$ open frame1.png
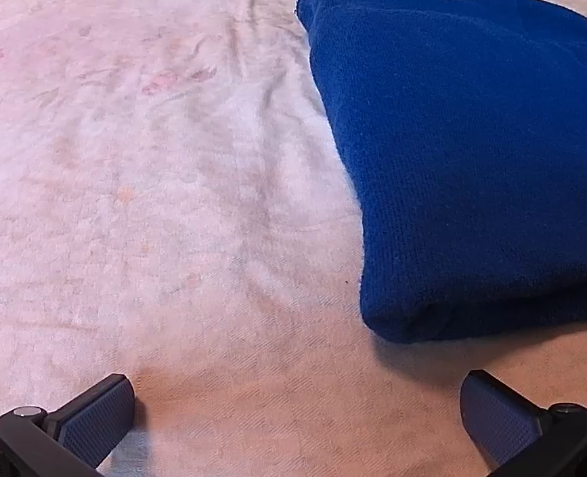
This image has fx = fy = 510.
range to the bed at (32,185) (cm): 22.6
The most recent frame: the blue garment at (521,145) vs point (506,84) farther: point (506,84)
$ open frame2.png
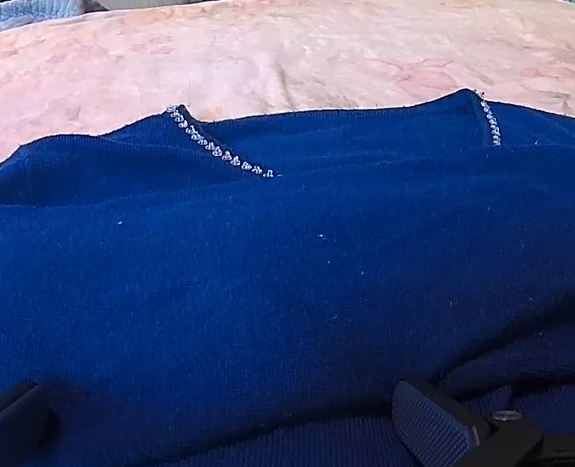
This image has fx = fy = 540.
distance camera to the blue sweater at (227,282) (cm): 17.1
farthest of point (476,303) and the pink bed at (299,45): pink bed at (299,45)
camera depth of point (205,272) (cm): 17.5
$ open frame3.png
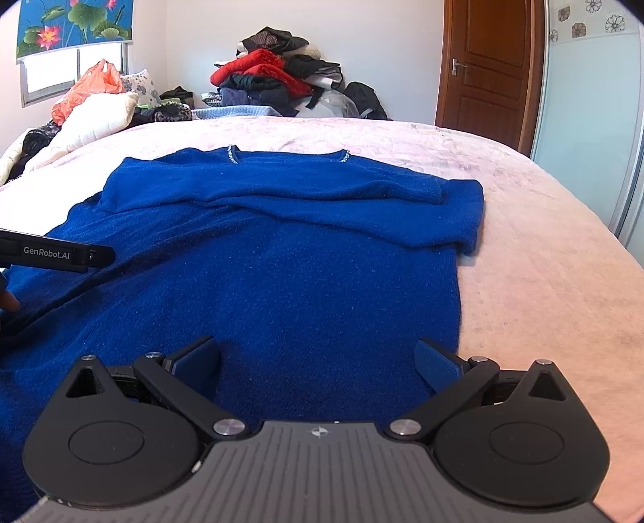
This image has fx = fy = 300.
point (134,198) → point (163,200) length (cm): 5.3
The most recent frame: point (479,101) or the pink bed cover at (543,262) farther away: point (479,101)
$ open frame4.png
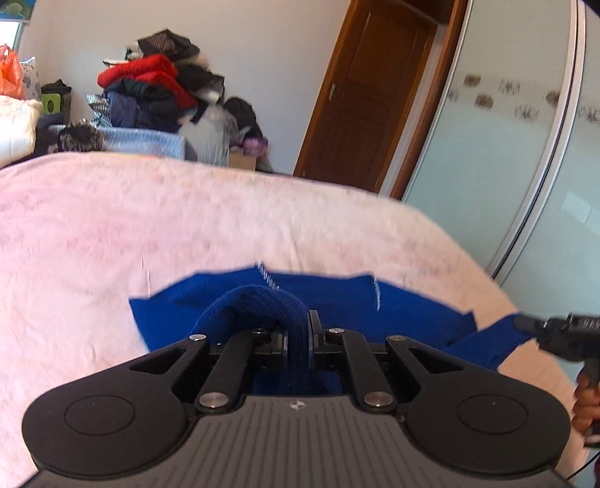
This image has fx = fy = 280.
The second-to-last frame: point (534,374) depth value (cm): 7.0
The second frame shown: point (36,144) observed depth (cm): 25.0
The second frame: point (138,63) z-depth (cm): 43.0
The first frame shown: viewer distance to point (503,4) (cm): 29.4
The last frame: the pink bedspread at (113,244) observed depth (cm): 33.5
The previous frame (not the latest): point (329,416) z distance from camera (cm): 11.2
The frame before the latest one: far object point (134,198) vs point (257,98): point (257,98)
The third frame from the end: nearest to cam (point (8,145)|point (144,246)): point (144,246)
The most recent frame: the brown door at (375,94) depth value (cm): 220.7
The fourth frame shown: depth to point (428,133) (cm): 134.0
